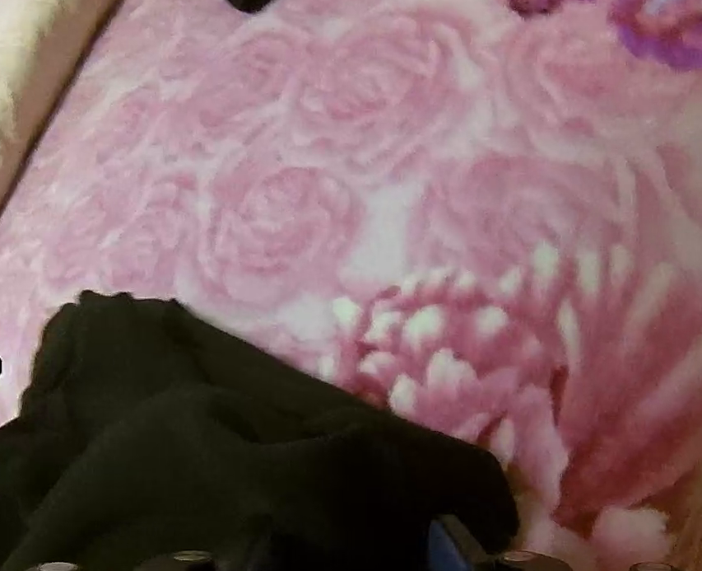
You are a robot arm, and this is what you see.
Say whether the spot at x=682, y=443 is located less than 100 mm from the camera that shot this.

No.

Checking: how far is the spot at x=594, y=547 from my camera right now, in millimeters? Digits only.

192

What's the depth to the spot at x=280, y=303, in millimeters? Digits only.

332

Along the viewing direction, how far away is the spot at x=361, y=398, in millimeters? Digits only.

276

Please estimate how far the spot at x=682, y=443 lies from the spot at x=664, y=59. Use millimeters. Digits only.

184

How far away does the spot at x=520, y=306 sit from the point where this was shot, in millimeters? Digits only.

250

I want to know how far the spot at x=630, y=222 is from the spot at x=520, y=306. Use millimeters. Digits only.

61

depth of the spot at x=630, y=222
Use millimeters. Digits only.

235

